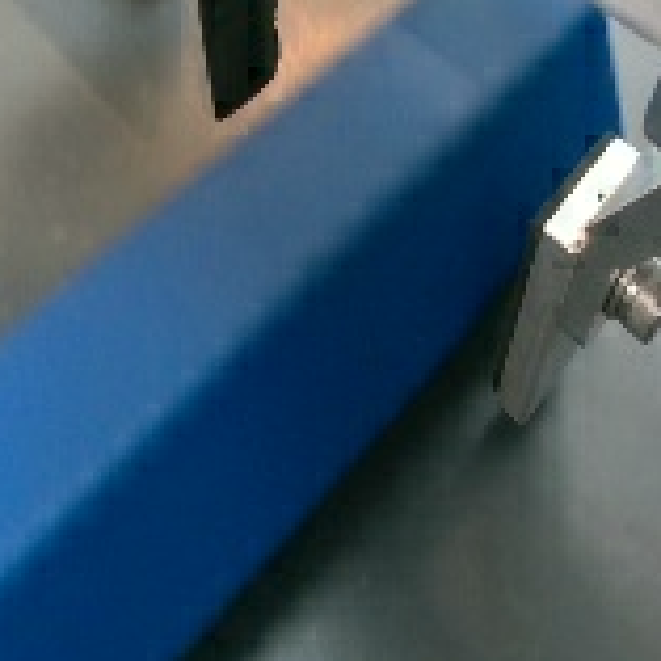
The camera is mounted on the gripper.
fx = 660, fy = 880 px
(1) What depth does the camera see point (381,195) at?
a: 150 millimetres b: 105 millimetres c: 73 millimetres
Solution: b
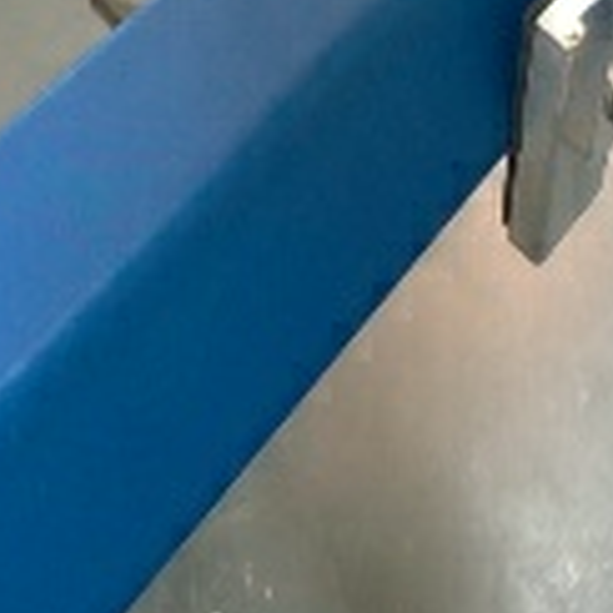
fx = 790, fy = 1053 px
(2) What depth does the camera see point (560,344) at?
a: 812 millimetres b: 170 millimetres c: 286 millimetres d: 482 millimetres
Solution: c
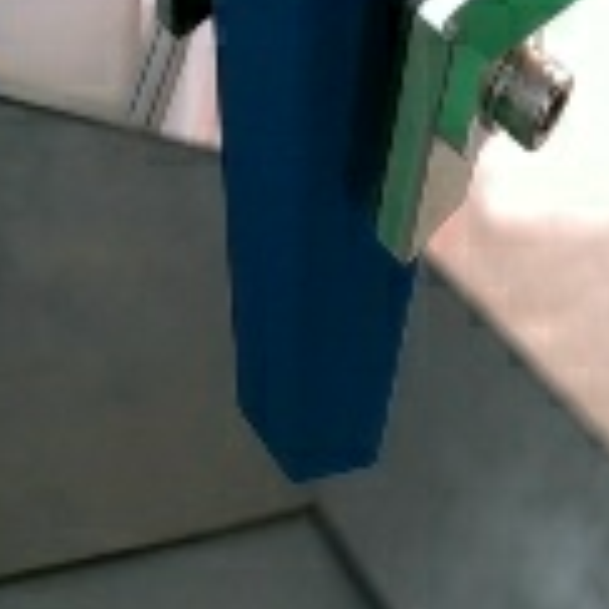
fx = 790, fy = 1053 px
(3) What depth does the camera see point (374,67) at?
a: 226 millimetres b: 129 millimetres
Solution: b
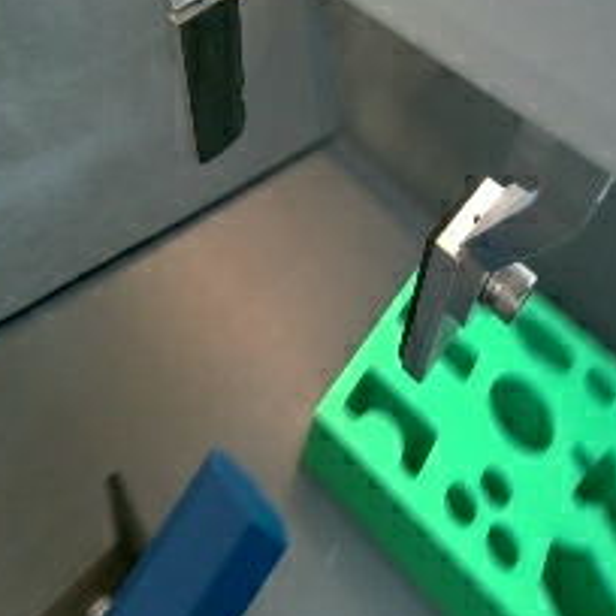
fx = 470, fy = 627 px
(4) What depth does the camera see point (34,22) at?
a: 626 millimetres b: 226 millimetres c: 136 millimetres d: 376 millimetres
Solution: d
